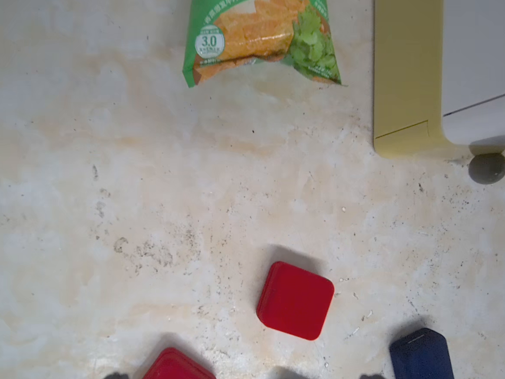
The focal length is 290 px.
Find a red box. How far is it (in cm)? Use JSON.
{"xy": [296, 298], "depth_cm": 24.9}
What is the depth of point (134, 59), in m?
0.23
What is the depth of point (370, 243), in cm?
28.8
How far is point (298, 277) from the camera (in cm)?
24.9
